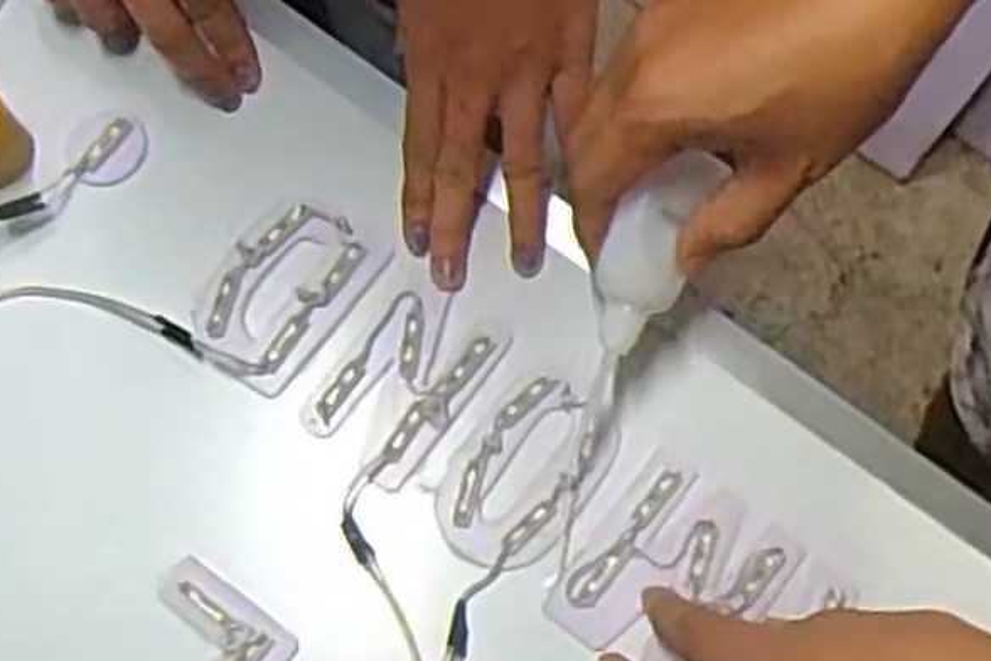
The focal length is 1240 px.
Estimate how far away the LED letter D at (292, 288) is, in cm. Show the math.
Opposite edges: (342, 215), (222, 371)
True size ≈ 8.2 cm
Size in pixels = sqrt((342 - 222)^2 + (371 - 215)^2) = 197 px
Depth = focal length * true size / size in pixels = 1240 * 8.2 / 197 = 51.6 cm
